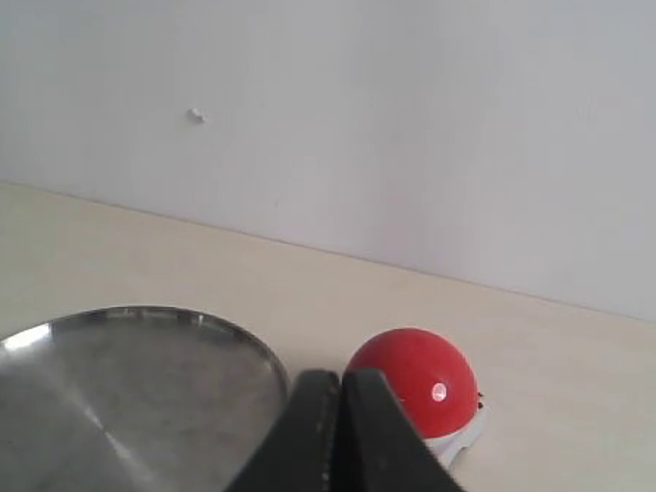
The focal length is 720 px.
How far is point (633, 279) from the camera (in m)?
0.629
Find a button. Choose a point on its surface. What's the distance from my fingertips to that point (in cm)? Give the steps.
Where the fingertips would meet: at (345, 421), depth ≈ 12.0 cm
Button: at (416, 379), depth ≈ 46.4 cm
Forward = object depth - fingertip depth = 46.4 - 12.0 = 34.4 cm
Right of the fingertips ≈ 5.0 cm
Down from the fingertips ≈ 7.0 cm
Straight-line distance = √(forward² + right² + down²) = √(34.4² + 5.0² + 7.0²) = 35.5 cm
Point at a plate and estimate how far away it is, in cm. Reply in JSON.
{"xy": [77, 442], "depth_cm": 48.8}
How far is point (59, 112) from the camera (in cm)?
79.5
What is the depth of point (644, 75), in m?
0.547
